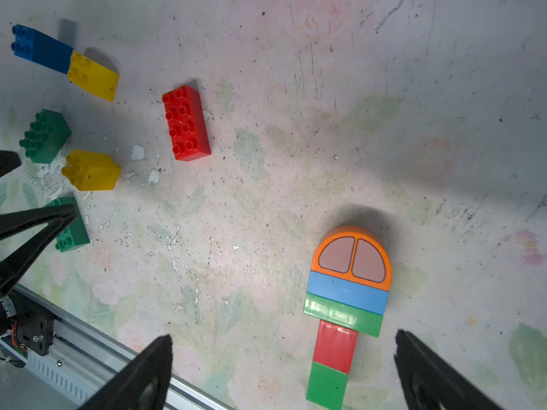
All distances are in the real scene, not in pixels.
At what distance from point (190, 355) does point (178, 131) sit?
0.816 feet

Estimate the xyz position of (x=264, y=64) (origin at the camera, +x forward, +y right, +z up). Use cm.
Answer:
(23.0, -0.8, 12.8)

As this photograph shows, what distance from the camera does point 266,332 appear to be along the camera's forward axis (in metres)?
0.25

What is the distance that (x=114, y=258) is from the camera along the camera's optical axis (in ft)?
1.03

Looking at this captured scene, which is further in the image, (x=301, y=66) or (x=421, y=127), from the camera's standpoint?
(x=301, y=66)

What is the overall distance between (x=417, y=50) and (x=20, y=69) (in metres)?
0.51

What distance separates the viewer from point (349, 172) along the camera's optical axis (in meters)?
0.21

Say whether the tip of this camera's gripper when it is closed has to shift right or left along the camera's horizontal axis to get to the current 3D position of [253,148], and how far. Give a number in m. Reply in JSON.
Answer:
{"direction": "left", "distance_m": 0.023}

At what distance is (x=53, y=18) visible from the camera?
12.48 inches

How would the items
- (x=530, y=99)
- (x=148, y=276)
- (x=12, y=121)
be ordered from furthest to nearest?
(x=12, y=121)
(x=148, y=276)
(x=530, y=99)

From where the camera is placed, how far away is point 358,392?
0.22 meters

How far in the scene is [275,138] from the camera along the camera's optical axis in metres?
0.23

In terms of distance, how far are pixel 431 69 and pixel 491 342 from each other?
215 millimetres

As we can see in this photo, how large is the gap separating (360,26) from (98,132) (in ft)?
1.06

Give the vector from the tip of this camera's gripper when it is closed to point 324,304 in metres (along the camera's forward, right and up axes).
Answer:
(0.101, 0.041, -0.026)

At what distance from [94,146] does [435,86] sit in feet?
1.26

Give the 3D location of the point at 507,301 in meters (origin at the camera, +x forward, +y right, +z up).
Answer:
(0.180, 0.188, -0.073)

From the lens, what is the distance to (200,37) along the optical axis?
0.25 metres

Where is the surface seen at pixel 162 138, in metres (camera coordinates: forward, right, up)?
(0.275, -0.129, 0.071)

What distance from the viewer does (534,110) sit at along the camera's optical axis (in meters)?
0.17

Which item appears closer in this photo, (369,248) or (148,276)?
(369,248)

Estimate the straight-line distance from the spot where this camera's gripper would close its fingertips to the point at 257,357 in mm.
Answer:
195

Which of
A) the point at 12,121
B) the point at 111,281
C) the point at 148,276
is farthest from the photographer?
the point at 12,121

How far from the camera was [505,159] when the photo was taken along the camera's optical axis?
0.17 meters

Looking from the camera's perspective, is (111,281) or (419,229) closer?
(419,229)

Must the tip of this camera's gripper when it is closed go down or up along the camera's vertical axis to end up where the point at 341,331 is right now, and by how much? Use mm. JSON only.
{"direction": "down", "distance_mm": 46}

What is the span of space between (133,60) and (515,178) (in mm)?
391
